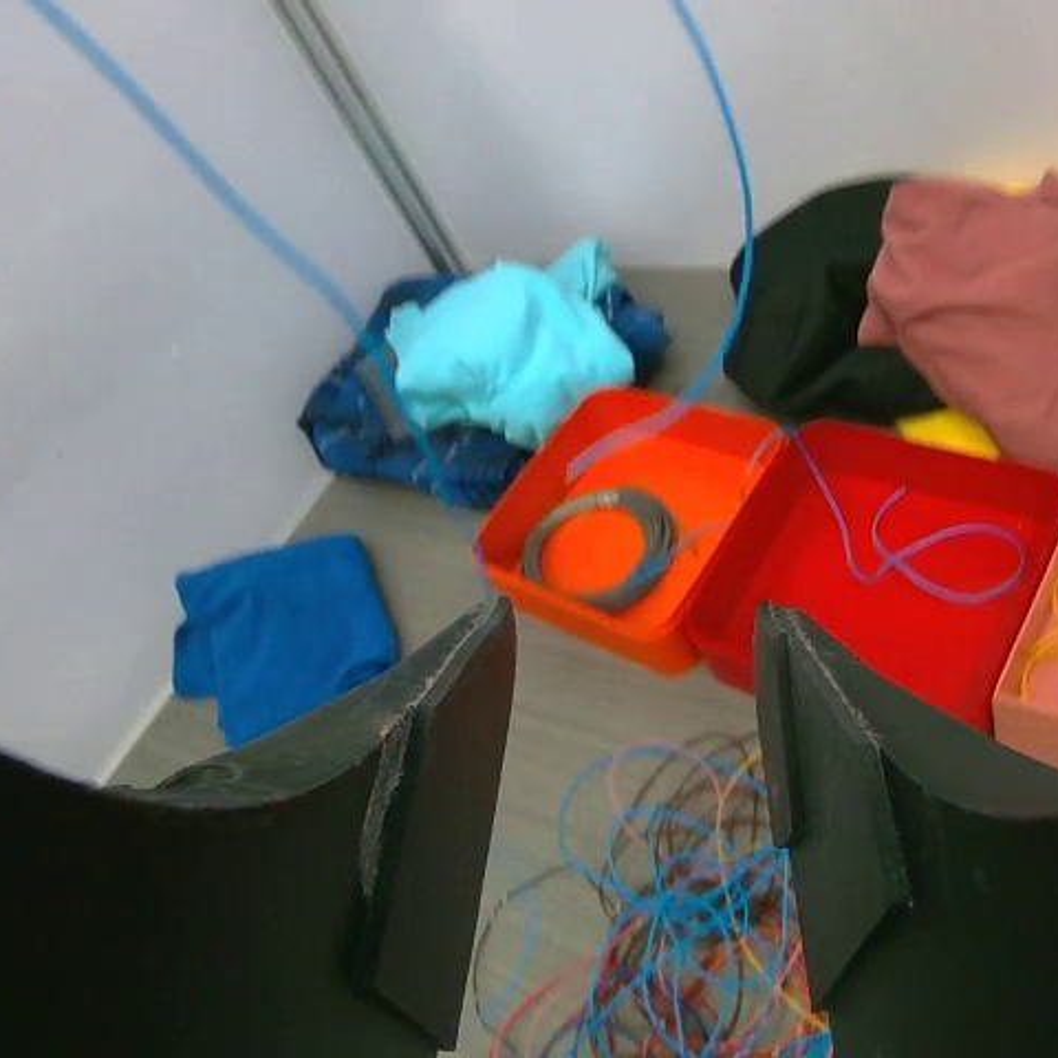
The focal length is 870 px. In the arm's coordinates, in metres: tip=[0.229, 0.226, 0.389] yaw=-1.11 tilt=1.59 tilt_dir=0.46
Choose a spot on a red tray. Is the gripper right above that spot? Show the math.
Red tray: pixel (940, 649)
Spot straight below the gripper: (908, 1045)
Offset right in the image ≈ 0.058 m
Offset up in the image ≈ 0.209 m
Image right, in the arm's axes = (cos(yaw), sin(yaw)) = (cos(-1.11), sin(-1.11)) = (0.445, -0.896)
Image up, in the arm's axes = (-sin(yaw), cos(yaw)) = (0.896, 0.445)
Move = offset right × image right + offset up × image up = 0.058 × (0.445, -0.896) + 0.209 × (0.896, 0.445) = (0.213, 0.041) m
Goal = tip + move = (0.229, 0.226) + (0.213, 0.041) = (0.442, 0.267) m
Distance to move = √(0.213² + 0.041²) = 0.217 m
Lined up (within 0.02 m)? 0.217 ≥ 0.02, so no
